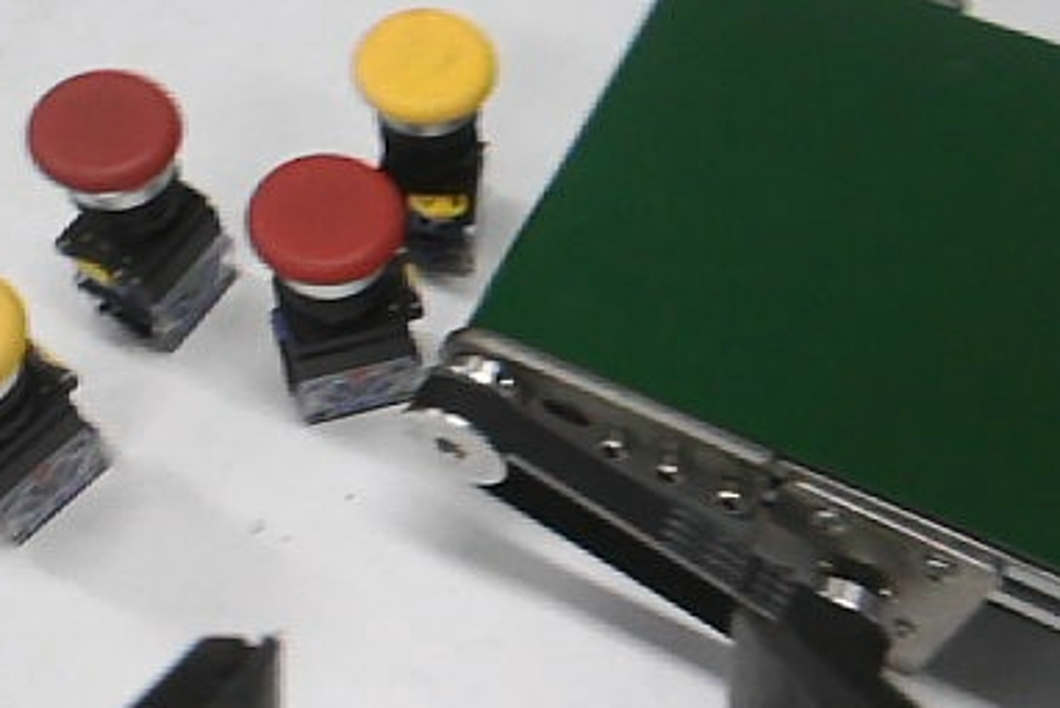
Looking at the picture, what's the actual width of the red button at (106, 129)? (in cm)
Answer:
It's about 3.7 centimetres across.
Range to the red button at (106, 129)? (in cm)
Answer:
The camera is 33.7 centimetres from the red button at (106, 129).
